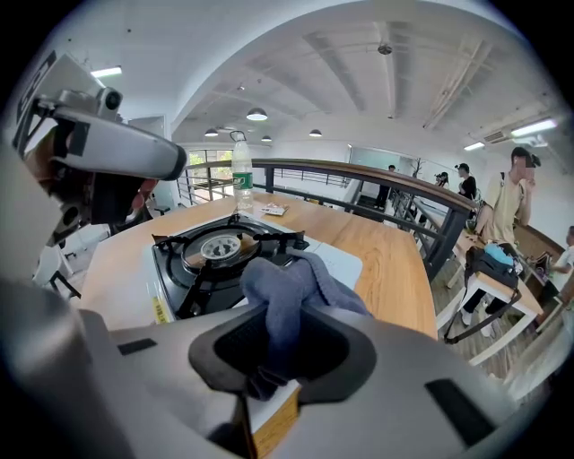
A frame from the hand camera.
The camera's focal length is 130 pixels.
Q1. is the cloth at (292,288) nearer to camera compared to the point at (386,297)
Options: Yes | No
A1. Yes

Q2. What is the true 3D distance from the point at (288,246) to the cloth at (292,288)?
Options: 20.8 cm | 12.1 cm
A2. 12.1 cm

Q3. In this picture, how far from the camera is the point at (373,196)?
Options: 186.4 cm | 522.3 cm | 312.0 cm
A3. 522.3 cm

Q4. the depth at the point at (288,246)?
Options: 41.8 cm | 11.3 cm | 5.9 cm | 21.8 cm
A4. 21.8 cm

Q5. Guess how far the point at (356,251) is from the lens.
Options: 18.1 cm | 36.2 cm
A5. 36.2 cm

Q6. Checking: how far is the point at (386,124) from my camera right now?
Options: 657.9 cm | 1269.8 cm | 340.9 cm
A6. 340.9 cm

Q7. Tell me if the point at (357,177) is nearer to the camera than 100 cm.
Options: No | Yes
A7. Yes

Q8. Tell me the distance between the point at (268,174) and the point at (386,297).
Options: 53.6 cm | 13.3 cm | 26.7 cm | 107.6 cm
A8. 107.6 cm

